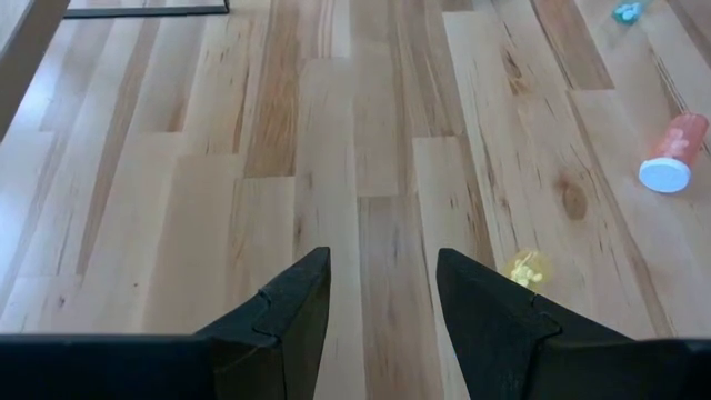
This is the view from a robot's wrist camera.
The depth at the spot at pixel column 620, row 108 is 28.8 cm.
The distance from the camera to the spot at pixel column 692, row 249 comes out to 23.6 cm.
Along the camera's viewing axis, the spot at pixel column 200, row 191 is 25.5 cm out.
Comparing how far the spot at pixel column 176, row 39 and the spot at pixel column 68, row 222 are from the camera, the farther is the spot at pixel column 176, row 39.
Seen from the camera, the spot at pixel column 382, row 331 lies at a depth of 21.5 cm.
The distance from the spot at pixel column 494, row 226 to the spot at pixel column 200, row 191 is 20.7 cm.
